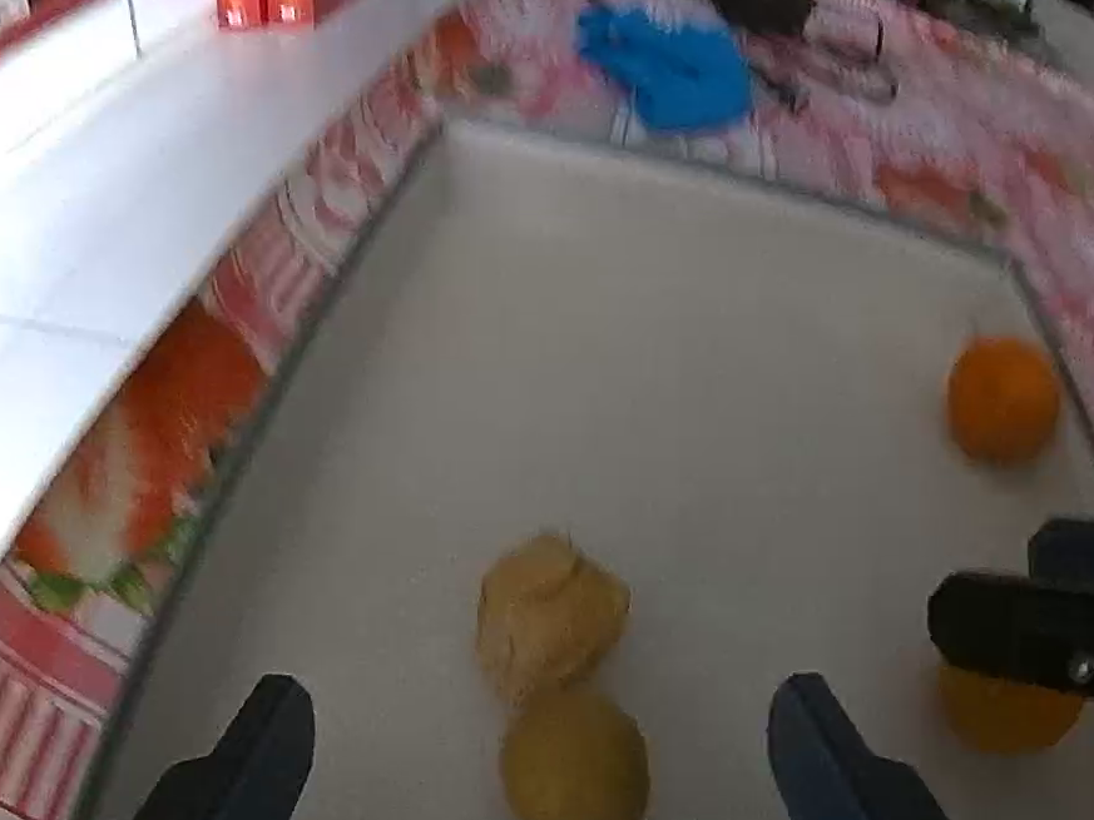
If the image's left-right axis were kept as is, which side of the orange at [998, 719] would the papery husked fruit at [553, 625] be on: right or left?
left
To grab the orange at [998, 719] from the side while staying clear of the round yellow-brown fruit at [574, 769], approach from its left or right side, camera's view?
right
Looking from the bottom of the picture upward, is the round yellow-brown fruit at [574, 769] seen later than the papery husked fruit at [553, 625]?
no
